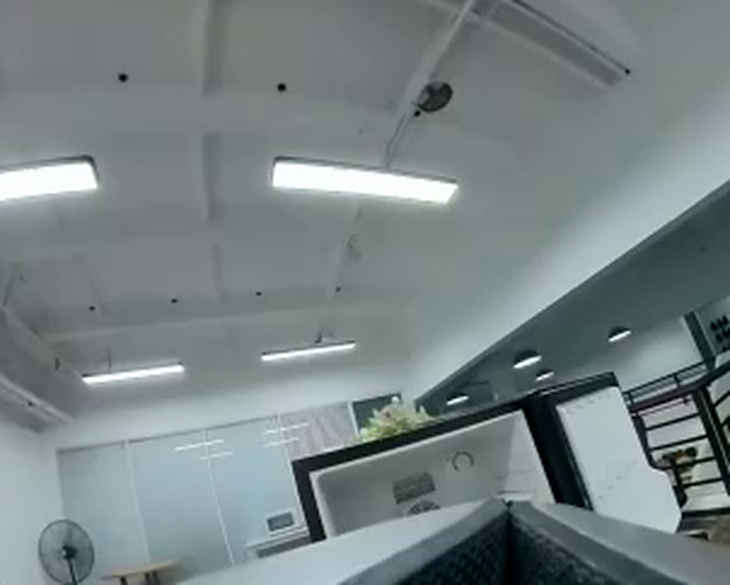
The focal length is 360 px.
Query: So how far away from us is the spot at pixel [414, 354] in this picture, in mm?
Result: ~5900 millimetres
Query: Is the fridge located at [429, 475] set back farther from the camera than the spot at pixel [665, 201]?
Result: No
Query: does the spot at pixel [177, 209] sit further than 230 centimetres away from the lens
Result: Yes
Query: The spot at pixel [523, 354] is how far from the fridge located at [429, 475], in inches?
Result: ~193.6 inches
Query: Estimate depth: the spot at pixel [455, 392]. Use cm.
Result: ~563.6 centimetres
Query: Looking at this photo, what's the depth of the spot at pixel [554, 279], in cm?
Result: ~308.0 centimetres
